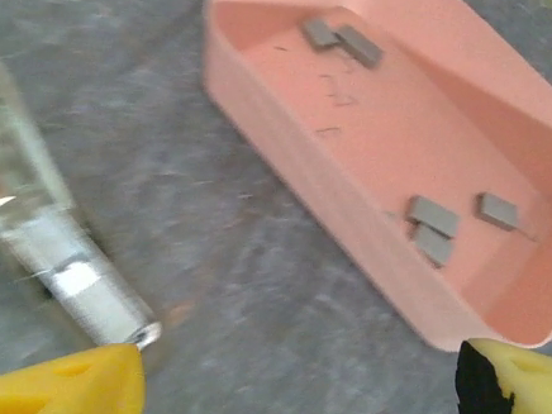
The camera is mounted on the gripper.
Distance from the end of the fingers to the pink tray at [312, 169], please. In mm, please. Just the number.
103

